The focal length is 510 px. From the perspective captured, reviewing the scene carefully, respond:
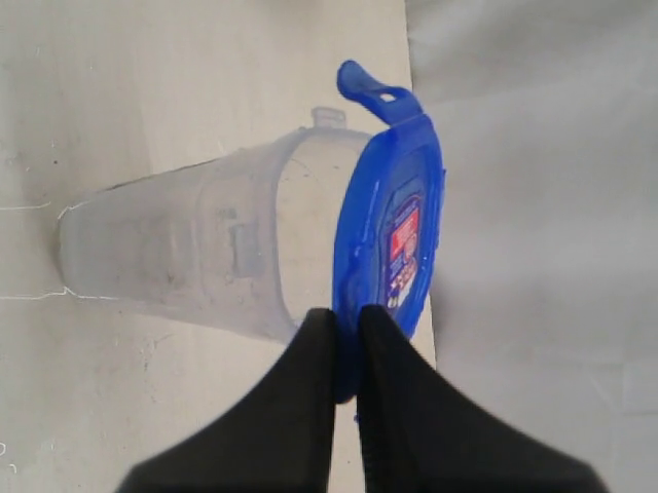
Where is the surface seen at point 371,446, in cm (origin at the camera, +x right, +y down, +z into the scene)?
(0.8, 3.8, 8.8)

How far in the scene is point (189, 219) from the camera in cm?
33.0

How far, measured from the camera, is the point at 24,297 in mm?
253

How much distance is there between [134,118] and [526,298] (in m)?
0.41

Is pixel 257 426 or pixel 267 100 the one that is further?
pixel 267 100

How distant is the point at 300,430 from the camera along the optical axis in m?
0.07

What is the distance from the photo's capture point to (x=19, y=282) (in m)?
0.25

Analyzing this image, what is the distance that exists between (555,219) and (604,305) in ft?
0.30

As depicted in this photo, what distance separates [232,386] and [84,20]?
247 mm

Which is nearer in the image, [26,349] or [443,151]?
[26,349]

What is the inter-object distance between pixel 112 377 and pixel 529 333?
0.40 metres

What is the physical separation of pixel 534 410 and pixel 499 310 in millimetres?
107

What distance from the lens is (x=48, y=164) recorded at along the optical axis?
265 millimetres

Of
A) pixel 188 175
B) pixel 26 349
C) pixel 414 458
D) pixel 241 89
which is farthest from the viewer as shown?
pixel 241 89

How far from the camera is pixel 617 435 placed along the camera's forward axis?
0.48 metres

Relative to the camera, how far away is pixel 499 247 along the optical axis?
1.736ft

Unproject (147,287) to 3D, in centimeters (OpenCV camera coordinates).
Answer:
(-10.8, 3.6, 30.6)

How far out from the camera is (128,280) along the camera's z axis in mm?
296

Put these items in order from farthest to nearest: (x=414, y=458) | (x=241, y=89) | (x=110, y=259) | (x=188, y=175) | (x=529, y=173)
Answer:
(x=529, y=173) > (x=241, y=89) > (x=188, y=175) > (x=110, y=259) > (x=414, y=458)

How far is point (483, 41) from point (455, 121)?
3.23 inches

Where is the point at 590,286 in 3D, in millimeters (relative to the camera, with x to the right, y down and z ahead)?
(247, 56, 481)

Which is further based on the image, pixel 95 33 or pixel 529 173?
pixel 529 173

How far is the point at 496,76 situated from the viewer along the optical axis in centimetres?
51.0
